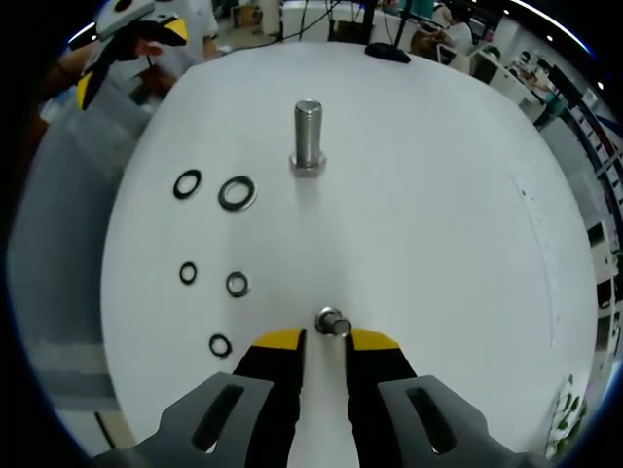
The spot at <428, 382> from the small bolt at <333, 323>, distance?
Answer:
That's roughly 3.1 inches.
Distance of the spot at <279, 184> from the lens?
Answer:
I'd say 6.8 inches.
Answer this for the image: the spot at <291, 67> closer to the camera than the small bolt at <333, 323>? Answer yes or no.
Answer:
No
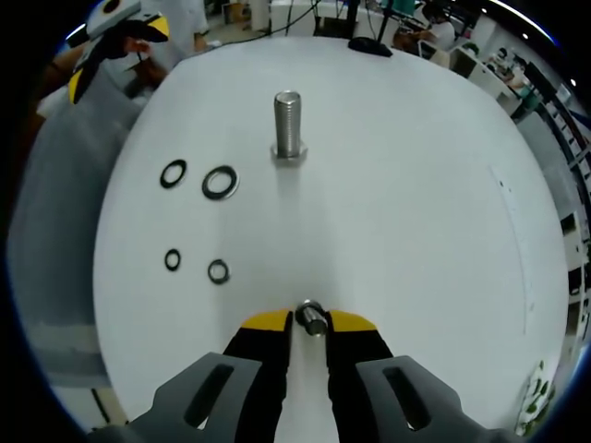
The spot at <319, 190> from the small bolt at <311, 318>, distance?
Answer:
That's roughly 4.0 inches.
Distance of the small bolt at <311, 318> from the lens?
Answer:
I'd say 4.8 inches.
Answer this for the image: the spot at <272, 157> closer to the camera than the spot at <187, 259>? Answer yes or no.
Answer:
No
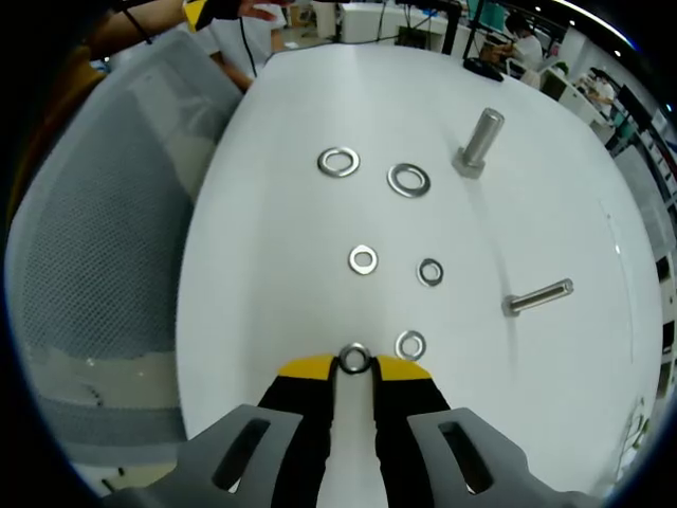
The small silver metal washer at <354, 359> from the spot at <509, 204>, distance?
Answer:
That's roughly 7.3 inches.
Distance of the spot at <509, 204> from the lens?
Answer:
I'd say 6.4 inches.
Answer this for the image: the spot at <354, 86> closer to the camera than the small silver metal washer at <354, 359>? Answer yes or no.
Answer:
No
